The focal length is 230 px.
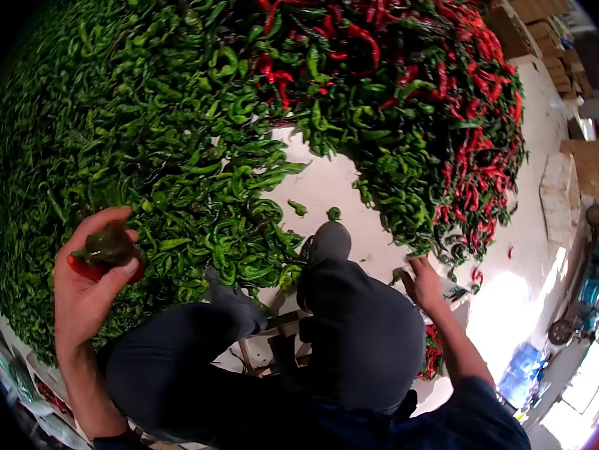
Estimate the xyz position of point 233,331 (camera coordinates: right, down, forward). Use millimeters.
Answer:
(-161, 255, 497)

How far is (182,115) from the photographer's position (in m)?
0.509

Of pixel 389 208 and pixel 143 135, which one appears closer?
pixel 143 135

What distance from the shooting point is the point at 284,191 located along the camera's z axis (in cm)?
63.4

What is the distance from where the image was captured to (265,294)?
2.183 ft

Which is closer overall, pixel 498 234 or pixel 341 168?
pixel 341 168

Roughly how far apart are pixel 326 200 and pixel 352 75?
13.91 inches

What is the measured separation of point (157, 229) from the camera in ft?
1.642

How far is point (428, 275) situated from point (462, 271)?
0.553 metres

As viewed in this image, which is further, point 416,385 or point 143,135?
point 416,385

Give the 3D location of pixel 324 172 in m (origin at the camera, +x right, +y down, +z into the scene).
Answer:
(0.070, -0.150, 0.637)

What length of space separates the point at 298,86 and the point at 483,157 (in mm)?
612

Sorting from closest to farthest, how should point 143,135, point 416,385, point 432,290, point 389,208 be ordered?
point 432,290, point 143,135, point 389,208, point 416,385

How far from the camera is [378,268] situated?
2.335 ft

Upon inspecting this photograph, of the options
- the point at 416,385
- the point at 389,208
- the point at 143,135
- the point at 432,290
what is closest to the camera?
the point at 432,290

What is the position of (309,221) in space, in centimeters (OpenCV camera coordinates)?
(2.9, -0.9, 65.7)

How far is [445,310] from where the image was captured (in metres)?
0.375

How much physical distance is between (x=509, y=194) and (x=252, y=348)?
4.273 feet

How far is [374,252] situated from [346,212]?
0.165m

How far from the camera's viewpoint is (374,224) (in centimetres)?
69.1

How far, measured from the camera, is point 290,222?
65.1 centimetres

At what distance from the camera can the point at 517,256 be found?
2.892ft

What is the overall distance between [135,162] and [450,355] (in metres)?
0.804
